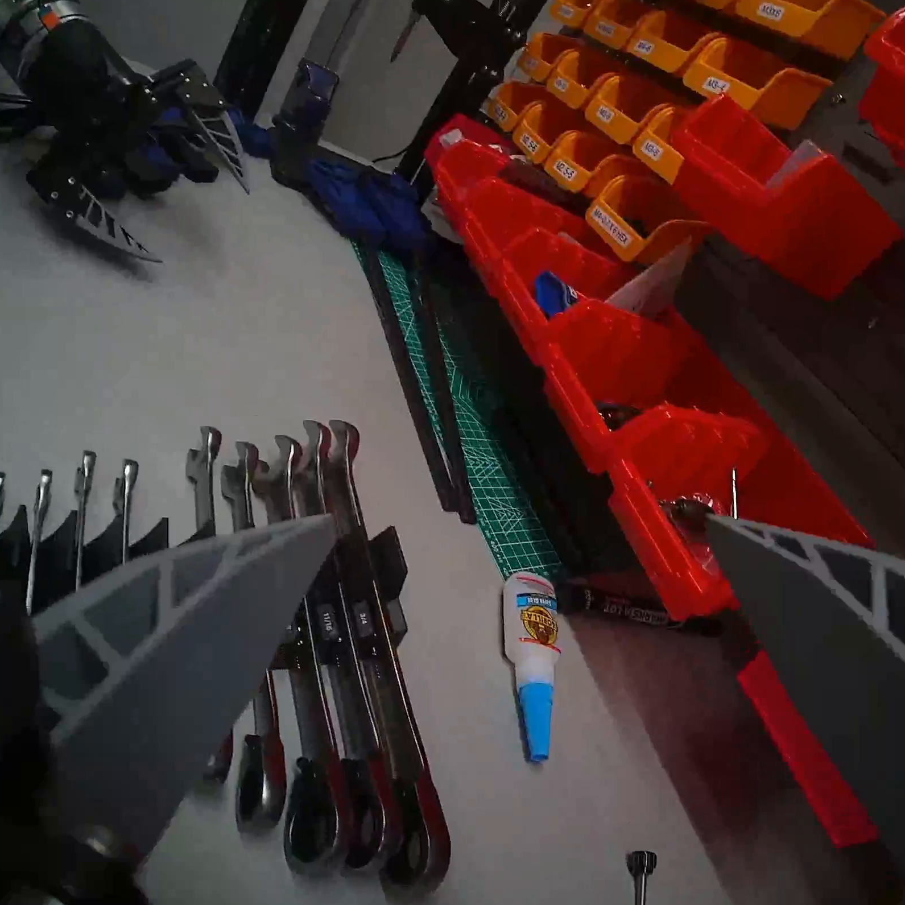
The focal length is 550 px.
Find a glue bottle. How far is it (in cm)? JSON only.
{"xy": [531, 651], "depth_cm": 30.3}
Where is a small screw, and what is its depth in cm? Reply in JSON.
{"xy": [639, 876], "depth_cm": 24.2}
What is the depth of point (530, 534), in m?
0.407
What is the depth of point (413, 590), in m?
0.314
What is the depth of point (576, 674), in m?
0.333
